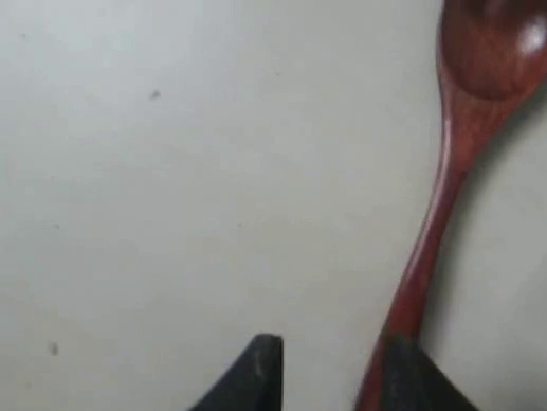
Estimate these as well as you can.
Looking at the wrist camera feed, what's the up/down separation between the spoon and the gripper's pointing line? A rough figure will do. up 7 centimetres
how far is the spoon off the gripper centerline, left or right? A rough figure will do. right 5 centimetres
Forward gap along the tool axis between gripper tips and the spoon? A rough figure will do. 7 centimetres
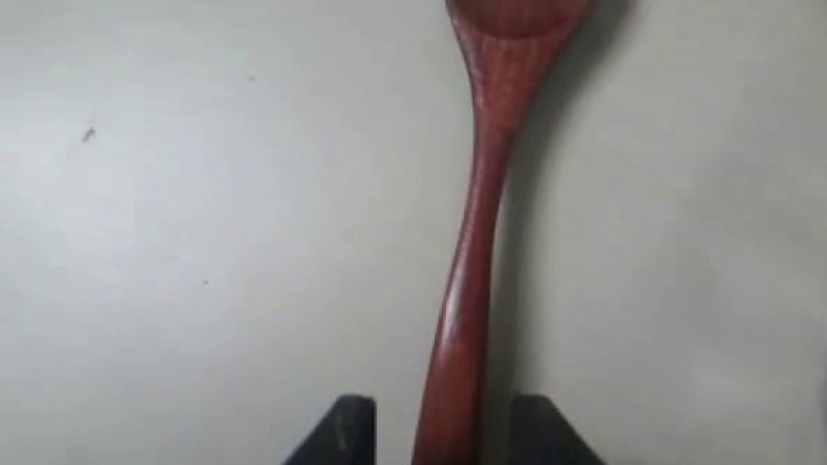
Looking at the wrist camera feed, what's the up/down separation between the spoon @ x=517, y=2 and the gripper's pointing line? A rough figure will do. up 7 centimetres
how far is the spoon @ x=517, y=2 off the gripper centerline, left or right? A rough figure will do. right 2 centimetres
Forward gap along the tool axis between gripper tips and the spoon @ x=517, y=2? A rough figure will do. 7 centimetres
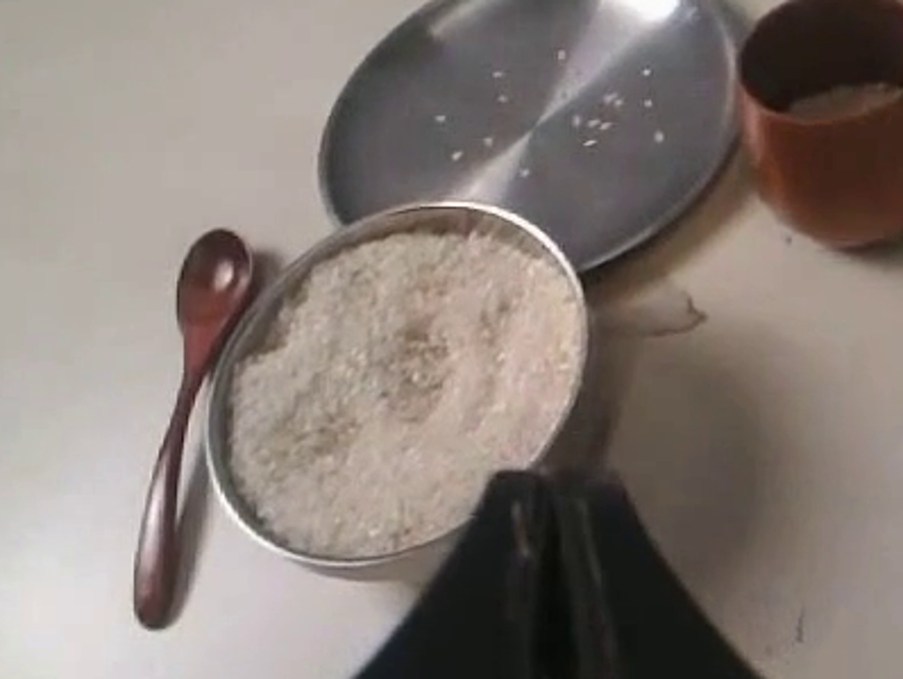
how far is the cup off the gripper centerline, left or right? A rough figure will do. right 10 centimetres
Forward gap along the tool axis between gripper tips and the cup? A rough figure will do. 25 centimetres
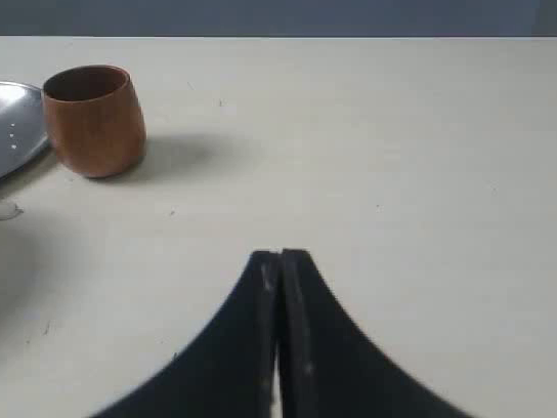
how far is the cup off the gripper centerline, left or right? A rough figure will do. left 14 centimetres
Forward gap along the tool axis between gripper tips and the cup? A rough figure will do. 26 centimetres
